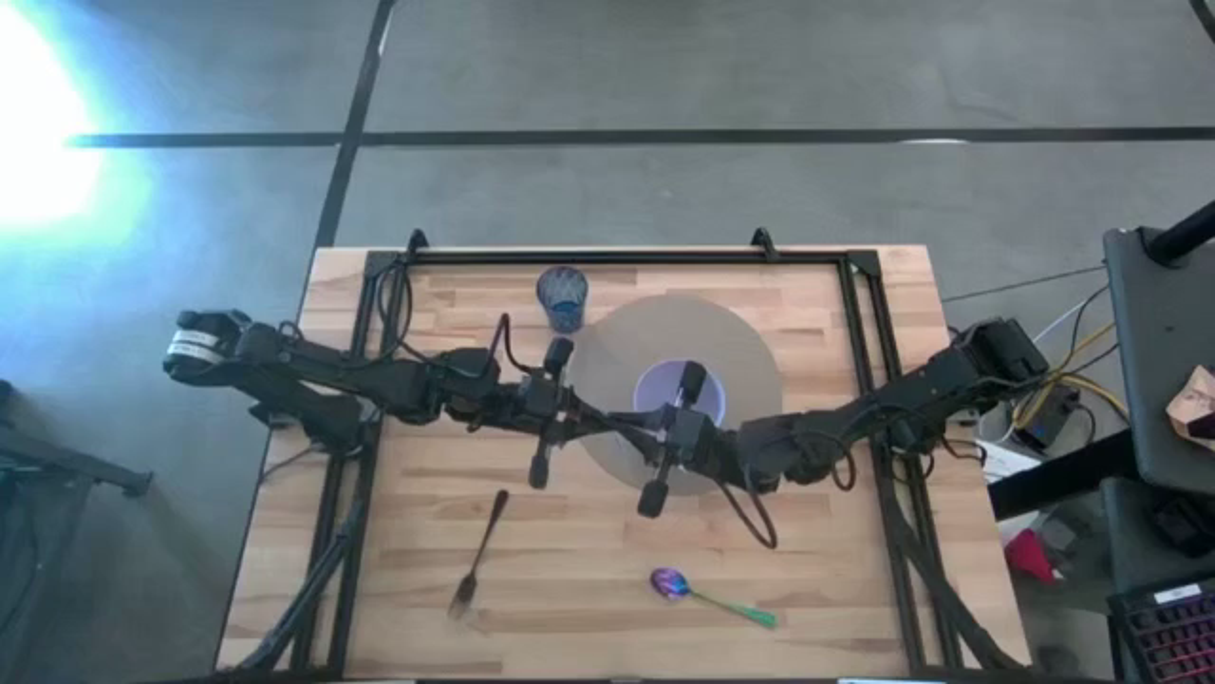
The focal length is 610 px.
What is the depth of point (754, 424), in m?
0.628
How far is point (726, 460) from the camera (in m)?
0.688
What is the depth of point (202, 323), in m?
0.691
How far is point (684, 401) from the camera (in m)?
0.736
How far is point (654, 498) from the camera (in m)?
0.674
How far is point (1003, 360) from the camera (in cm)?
67.0
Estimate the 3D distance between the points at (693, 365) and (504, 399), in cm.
23.3
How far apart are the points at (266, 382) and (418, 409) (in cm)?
22.5
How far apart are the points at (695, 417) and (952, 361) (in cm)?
28.1
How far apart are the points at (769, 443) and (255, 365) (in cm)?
56.1
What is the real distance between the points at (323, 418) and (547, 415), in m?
0.398
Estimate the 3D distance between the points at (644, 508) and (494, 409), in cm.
21.4
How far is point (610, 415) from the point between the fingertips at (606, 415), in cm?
0.8
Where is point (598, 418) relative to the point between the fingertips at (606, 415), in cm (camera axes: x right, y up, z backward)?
-1.0, -0.7, -1.9
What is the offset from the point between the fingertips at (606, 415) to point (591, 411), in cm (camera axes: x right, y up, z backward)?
-1.9, 0.3, -1.7
